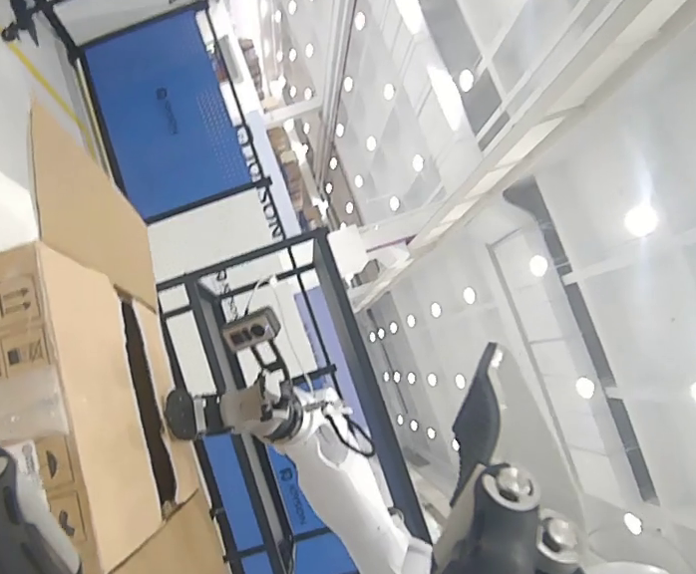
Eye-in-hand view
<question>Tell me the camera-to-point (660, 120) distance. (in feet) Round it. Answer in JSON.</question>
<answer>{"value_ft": 15}</answer>
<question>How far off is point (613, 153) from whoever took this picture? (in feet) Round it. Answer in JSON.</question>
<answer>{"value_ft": 17}</answer>
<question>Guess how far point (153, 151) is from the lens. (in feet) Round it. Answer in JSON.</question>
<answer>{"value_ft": 11}</answer>
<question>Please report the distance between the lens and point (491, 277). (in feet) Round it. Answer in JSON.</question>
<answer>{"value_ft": 20}</answer>
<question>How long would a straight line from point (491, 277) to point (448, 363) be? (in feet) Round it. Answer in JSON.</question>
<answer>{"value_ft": 4}</answer>
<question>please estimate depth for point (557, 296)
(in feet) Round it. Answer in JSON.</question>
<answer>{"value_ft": 19}</answer>
